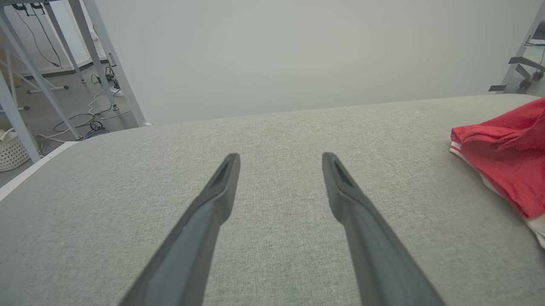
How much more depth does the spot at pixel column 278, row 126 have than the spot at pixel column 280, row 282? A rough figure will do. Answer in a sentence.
From the camera, the spot at pixel column 278, row 126 is more distant than the spot at pixel column 280, row 282 by 19 cm.

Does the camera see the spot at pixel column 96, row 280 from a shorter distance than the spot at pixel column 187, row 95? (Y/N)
Y

